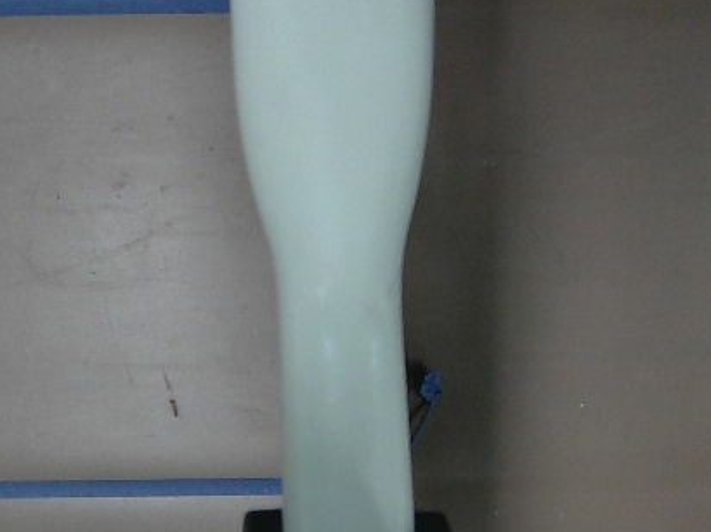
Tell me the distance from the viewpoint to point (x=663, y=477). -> Depth: 42.5 cm.
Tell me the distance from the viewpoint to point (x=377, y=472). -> Depth: 13.9 cm.
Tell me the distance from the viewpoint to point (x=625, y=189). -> Depth: 38.6 cm.
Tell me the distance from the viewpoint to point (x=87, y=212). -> Depth: 37.3 cm.
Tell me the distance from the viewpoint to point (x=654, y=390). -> Depth: 41.3 cm.
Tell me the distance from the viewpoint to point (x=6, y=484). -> Depth: 40.4 cm.
